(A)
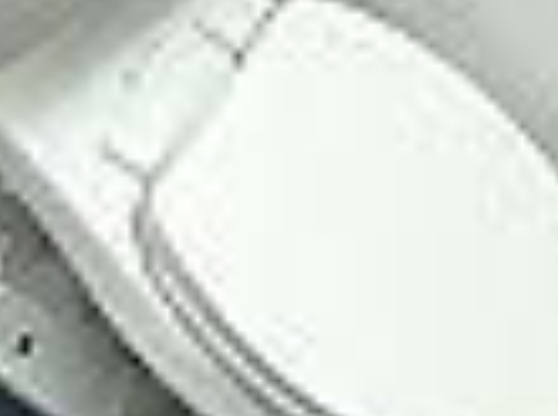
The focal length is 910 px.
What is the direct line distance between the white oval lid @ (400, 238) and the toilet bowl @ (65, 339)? about 47.2 cm
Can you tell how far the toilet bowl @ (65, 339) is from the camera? about 102.5 cm
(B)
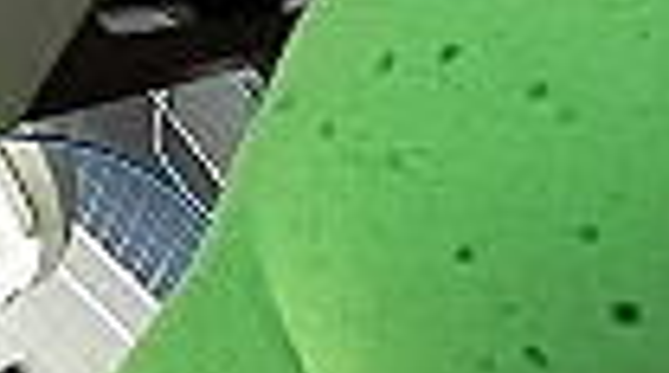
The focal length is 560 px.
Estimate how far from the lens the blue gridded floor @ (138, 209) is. about 107.2 cm
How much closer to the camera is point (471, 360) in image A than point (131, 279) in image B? 41.0 cm
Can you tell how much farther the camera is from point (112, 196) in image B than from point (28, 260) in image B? about 44.0 cm
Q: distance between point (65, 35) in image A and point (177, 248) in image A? about 18.8 cm
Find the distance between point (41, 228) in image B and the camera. about 64.9 cm
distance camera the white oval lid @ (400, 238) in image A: about 69.9 cm
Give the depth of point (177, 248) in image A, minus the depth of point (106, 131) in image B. -39.0 cm
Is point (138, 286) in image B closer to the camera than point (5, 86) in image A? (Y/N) N
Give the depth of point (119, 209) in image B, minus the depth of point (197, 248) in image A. 47.6 cm
